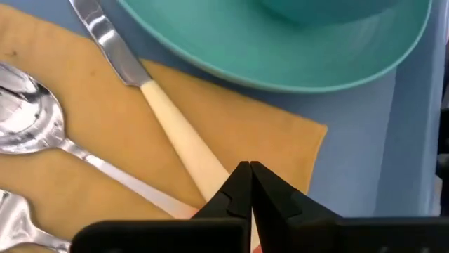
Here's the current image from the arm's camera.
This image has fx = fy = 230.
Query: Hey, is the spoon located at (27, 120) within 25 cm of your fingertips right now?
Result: yes
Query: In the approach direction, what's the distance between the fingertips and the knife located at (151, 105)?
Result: 1.0 in
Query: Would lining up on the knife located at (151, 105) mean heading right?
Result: no
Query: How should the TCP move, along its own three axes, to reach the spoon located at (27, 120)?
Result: left by 4.4 in, up by 0.8 in and forward by 0.5 in
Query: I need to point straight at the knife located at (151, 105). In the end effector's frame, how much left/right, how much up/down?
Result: left by 2.0 in and up by 1.0 in
